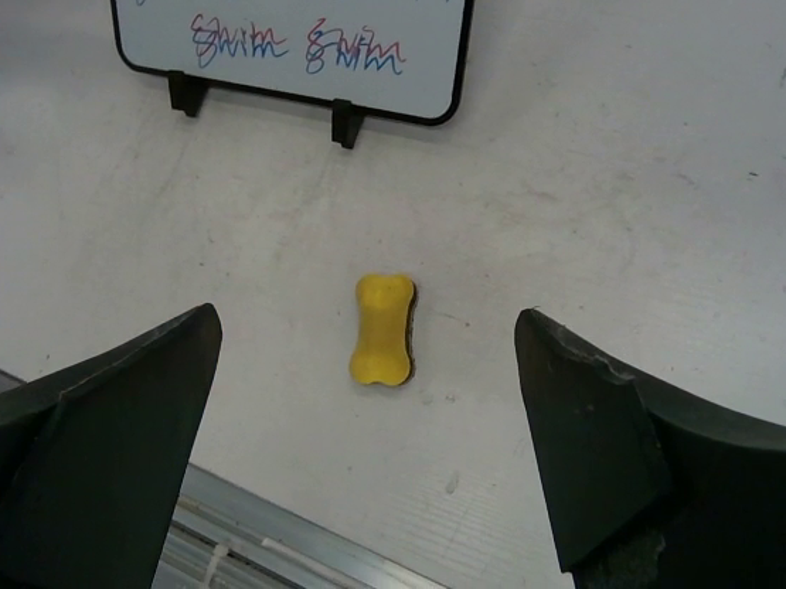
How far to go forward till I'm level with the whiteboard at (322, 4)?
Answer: About 292 mm, forward only.
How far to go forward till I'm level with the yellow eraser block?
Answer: About 95 mm, forward only.
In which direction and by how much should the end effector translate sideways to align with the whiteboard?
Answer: From here, 42 mm left.
